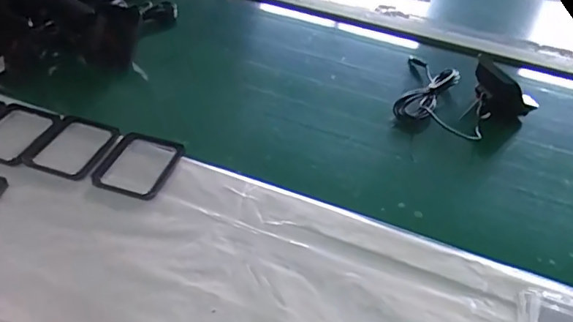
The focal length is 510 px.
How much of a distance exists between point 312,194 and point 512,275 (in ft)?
0.66

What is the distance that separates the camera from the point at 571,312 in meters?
0.41

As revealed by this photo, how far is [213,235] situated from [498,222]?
0.28m

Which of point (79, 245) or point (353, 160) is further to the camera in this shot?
point (353, 160)

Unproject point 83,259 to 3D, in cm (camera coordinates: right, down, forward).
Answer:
(-17.4, 8.4, 44.0)

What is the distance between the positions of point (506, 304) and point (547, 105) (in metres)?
0.39

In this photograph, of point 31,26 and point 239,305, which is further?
point 31,26

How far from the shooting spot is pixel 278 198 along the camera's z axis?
1.658 ft

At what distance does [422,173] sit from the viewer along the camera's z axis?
575 mm

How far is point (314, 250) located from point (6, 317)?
252 millimetres

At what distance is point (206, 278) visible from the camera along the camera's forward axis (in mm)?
428

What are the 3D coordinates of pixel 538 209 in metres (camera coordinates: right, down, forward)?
(0.261, 0.050, 0.532)

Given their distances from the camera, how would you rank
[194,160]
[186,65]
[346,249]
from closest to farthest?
[346,249]
[194,160]
[186,65]

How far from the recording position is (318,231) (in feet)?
1.58

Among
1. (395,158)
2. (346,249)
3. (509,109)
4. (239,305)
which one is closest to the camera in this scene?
(239,305)

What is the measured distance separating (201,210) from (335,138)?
0.651 ft

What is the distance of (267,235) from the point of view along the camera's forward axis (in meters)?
0.47

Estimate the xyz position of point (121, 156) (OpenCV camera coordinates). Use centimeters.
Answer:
(-17.0, -0.4, 52.7)

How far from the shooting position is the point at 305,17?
34.77 inches

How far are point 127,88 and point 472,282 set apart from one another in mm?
522

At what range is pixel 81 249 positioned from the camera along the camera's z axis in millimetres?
447

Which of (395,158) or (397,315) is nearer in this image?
(397,315)

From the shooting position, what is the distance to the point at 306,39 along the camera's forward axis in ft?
2.69
